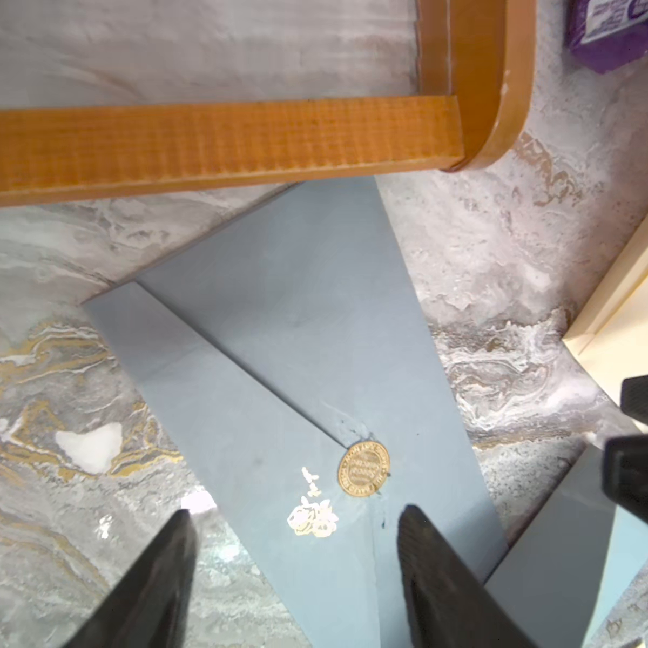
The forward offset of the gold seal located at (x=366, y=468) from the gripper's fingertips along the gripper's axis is 5 centimeters.
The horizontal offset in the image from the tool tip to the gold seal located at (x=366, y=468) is 3 centimeters to the right.
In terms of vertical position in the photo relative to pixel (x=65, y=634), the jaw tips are further up.
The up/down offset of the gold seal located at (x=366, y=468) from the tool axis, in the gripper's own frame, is 4 centimeters down.
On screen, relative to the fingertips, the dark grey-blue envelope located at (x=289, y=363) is higher.
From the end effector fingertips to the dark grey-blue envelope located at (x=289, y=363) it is 6 centimeters.
